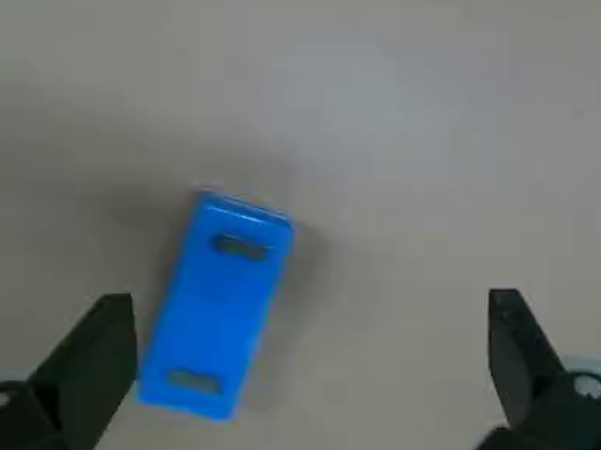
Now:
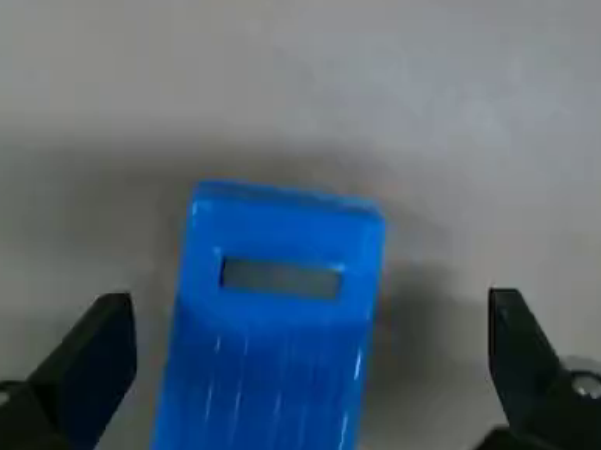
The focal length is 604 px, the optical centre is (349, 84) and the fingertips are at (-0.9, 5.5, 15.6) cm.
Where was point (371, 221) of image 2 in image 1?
[286, 226]
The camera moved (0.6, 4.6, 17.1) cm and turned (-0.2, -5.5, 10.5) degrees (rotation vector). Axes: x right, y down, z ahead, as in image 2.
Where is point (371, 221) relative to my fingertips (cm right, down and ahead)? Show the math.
In image 1: (286, 226)
Lens distortion: small
Without the rotation = (286, 226) rotated by (0.2, 5.5, -10.5) degrees = (370, 227)
Parallax in y = 227 - 221 = 6 px, too small to triangulate
Depth ≈ 15.3 cm
Right of the camera = (x - centre x) · depth / focal length = (371 - 349) · 15.3 / 604 = 0.6 cm
Down from the camera = (y - centre y) · depth / focal length = (221 - 84) · 15.3 / 604 = 3.5 cm
Offset = (right, down, depth) - fingertips = (0.6, 3.5, 15.3) - (-0.9, 5.5, 15.6) = (1.5, -2.0, -0.3) cm
Between the fingers? no
